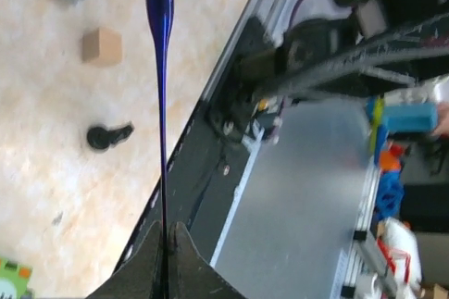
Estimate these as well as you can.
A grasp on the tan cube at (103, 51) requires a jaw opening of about 3 cm.
